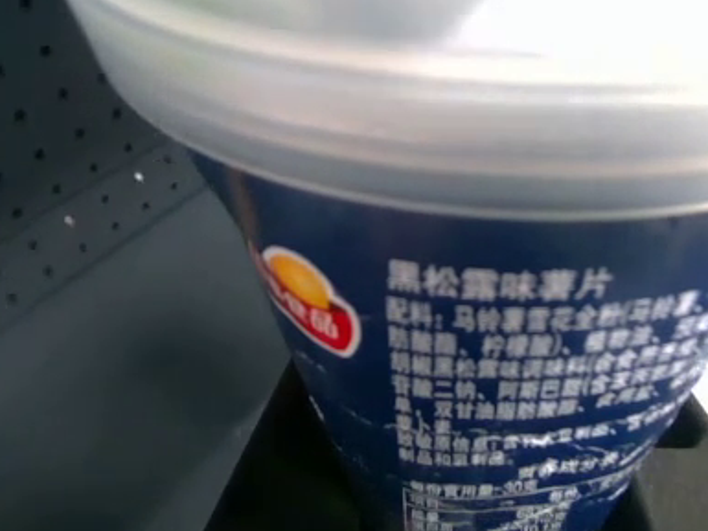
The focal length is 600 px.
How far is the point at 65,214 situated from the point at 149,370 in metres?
0.101

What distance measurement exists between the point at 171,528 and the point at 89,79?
9.22 inches

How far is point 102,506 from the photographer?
0.306 m

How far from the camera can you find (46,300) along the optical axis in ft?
1.249

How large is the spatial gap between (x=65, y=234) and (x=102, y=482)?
0.145 m

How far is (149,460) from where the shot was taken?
322mm

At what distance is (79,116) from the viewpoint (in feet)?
1.117

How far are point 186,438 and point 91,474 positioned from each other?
0.048m

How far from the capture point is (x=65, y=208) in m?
0.361

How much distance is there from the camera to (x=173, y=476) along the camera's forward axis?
317mm

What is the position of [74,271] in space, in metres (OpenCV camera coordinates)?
(-0.169, 0.004, 0.388)

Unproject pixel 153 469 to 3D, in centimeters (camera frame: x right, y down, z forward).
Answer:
(-10.3, 10.6, 32.0)

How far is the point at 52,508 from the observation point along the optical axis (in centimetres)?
30.5

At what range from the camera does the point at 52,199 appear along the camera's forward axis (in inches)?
13.85

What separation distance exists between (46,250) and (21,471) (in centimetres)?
12.3

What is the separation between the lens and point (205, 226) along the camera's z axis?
0.429 m

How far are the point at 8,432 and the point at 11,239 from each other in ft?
0.335

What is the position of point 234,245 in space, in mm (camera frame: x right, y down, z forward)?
(-79, -13, 422)
